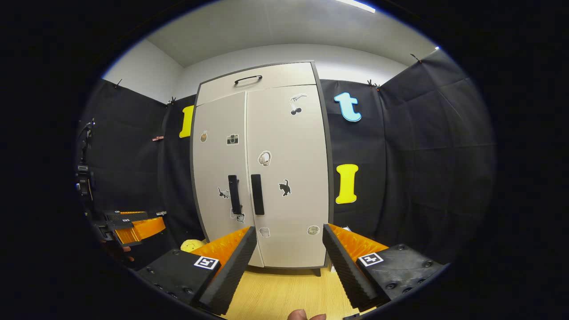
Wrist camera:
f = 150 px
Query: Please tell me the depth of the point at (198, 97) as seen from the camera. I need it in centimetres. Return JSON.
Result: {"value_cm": 47}
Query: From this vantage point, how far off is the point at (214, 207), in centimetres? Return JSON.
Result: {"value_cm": 45}
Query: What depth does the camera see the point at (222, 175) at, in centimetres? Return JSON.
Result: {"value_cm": 45}
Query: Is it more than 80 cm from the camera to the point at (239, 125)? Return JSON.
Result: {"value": false}
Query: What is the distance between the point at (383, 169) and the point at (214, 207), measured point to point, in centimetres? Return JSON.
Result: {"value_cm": 114}
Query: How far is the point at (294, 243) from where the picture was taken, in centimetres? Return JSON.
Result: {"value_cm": 42}
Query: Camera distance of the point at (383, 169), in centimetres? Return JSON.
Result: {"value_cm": 92}
